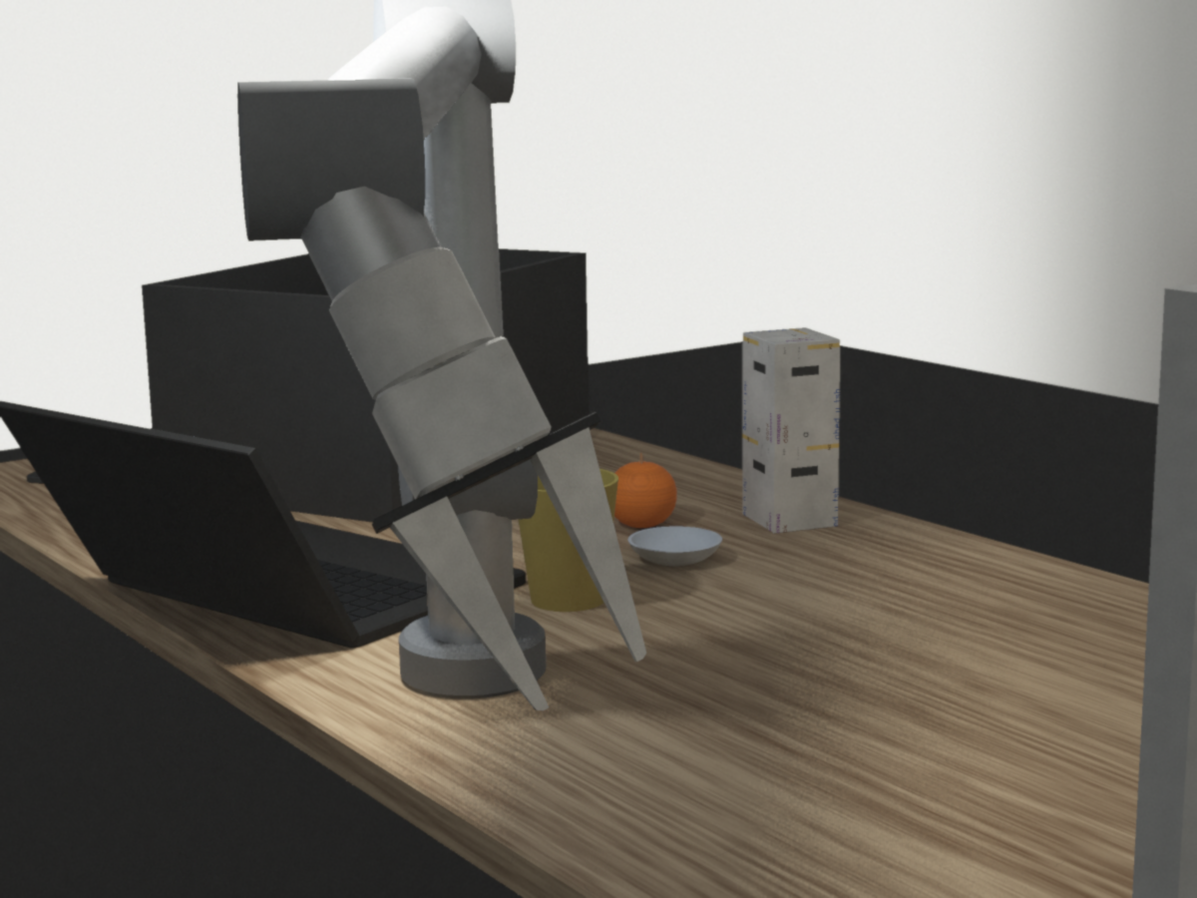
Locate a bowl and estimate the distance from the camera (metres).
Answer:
(674,545), 1.671 metres

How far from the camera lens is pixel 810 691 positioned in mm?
1316

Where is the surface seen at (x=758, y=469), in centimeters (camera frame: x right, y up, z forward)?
(15.3, -2.0, 174.5)

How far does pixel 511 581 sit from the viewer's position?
134.0 cm

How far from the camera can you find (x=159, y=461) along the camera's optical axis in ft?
4.58

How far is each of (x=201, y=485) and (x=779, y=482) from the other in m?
0.57

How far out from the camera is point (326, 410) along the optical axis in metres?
1.79

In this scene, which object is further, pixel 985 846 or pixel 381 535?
pixel 381 535

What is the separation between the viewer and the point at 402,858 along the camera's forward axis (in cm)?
308.7

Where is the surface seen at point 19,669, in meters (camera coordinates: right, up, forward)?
(-1.283, -0.487, 4.044)

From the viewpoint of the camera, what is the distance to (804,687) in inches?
52.13

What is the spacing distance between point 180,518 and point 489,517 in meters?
0.29

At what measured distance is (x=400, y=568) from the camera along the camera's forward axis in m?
1.59

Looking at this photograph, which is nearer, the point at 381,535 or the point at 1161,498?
the point at 1161,498

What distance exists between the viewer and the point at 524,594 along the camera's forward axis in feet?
5.10

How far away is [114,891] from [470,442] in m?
2.31

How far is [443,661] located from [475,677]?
0.03 metres

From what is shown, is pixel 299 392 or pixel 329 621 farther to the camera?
pixel 299 392

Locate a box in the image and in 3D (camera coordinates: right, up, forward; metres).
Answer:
[791,429], at (0.180, 0.018, 1.707)
